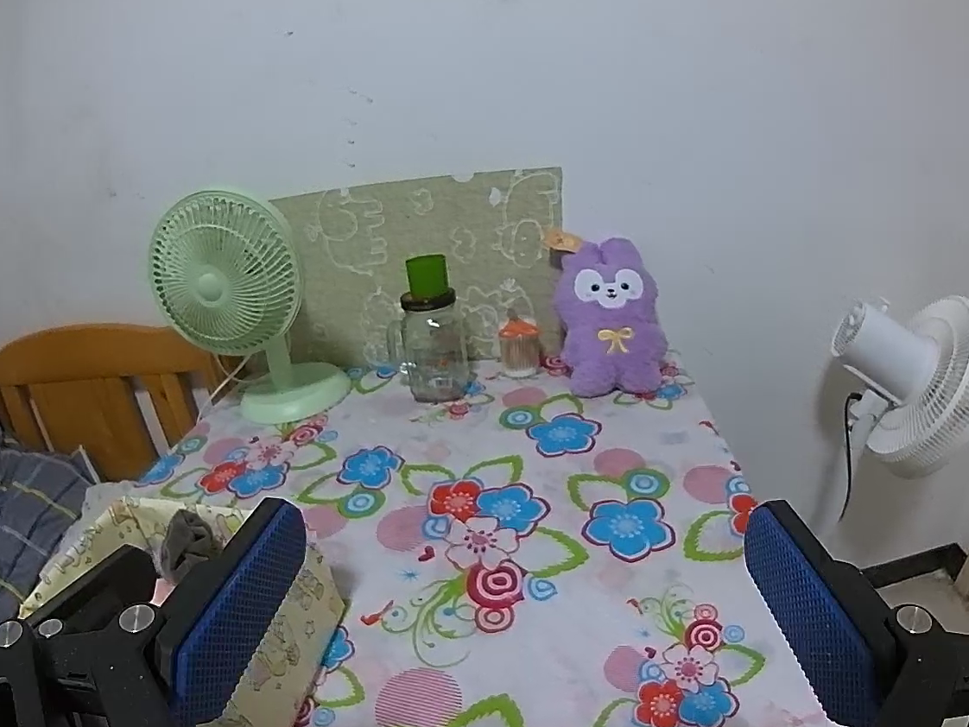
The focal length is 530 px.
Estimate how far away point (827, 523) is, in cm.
95.9
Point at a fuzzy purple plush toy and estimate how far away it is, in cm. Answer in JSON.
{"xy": [606, 296], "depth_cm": 68.8}
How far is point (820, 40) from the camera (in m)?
0.625
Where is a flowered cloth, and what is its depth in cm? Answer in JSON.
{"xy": [559, 682], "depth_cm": 30.4}
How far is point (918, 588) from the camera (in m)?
1.023
